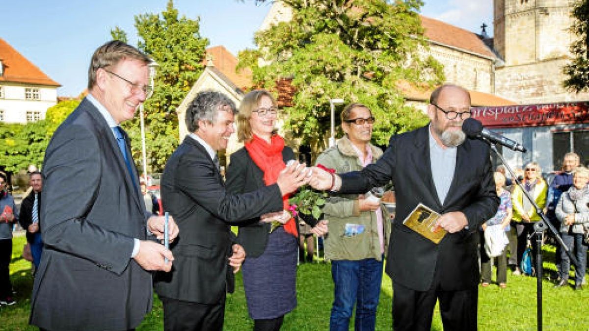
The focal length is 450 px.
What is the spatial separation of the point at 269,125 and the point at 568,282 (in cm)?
741

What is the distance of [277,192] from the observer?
9.04ft

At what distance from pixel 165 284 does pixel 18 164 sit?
183 ft

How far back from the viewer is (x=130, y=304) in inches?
86.4

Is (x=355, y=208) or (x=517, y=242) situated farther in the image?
(x=517, y=242)

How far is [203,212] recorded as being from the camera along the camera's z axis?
2928mm

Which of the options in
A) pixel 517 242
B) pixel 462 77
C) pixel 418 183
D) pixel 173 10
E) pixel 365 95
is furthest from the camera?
pixel 462 77

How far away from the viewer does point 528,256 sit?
900 cm

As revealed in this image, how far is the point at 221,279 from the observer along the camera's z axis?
303 centimetres

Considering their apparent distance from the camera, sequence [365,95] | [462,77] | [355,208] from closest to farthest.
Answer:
1. [355,208]
2. [365,95]
3. [462,77]

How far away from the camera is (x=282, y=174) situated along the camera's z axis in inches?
111

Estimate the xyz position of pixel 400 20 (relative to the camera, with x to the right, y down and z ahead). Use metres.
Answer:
(6.01, -8.18, 25.20)

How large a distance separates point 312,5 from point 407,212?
2491cm

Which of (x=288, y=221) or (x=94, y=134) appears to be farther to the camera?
(x=288, y=221)

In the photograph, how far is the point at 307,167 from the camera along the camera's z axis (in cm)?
312

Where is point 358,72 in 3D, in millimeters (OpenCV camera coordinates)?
(3669, -5342, 25547)

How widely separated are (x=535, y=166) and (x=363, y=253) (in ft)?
22.4

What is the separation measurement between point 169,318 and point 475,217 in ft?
7.30

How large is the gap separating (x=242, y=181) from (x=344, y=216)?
1.12 meters

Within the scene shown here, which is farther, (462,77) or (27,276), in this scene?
(462,77)

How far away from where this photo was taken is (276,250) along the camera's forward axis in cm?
350

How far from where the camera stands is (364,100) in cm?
2384

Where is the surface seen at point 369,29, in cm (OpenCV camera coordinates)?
(446, -805, 2641)
